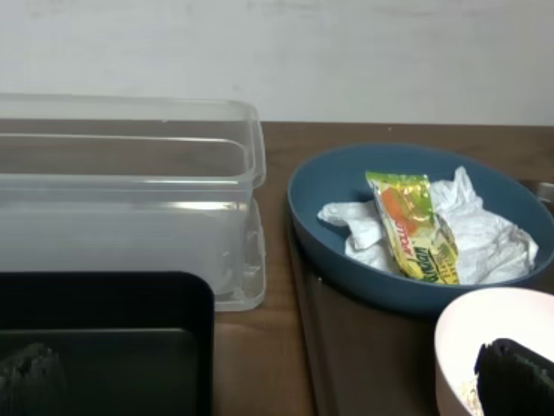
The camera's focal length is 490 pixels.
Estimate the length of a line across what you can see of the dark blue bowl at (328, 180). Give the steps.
Real span ≈ 19.0 cm
Edges: (289, 203), (553, 259)
Apparent span = √((553 - 289)² + (259 - 203)²) = 270 px
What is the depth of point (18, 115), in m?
0.39
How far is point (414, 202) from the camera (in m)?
0.40
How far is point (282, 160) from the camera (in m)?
0.53
